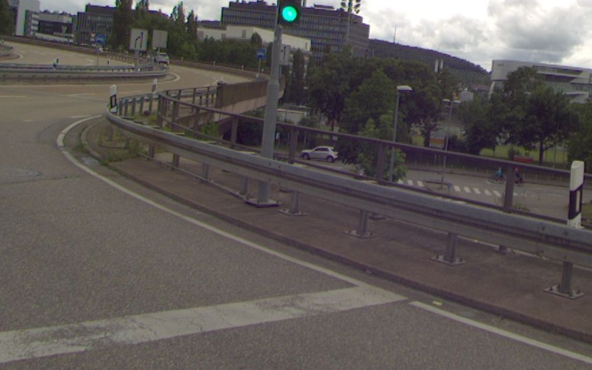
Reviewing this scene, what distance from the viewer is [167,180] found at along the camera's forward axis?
38.0 feet

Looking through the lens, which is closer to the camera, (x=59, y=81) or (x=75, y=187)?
(x=75, y=187)

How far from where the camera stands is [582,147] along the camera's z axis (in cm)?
5751

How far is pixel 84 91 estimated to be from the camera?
3832 centimetres

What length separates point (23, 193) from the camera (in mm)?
9428

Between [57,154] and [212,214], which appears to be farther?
[57,154]

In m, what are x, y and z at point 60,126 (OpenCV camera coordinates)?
(-6.32, -1.58, 20.47)

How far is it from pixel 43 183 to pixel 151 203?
172 centimetres

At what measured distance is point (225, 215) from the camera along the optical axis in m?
9.12

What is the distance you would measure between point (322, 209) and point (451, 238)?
7.20 feet

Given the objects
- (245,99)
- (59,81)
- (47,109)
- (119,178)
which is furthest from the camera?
(59,81)

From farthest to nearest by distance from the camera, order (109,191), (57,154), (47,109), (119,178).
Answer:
(47,109) → (57,154) → (119,178) → (109,191)

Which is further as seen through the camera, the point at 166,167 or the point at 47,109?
the point at 47,109

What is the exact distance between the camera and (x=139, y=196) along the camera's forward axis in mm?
10202

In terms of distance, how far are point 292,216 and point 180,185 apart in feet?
8.54

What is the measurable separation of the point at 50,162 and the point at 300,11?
5968 mm

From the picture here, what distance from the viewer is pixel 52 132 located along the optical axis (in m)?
18.7

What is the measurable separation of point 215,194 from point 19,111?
15.6 metres

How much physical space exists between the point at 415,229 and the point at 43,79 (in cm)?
3814

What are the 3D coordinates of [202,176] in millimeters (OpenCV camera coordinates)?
(-1503, -142, 12124)

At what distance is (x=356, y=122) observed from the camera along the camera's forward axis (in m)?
53.5

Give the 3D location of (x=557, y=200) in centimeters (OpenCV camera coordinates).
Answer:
(2553, 162, 6709)

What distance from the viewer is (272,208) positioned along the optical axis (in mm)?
9677
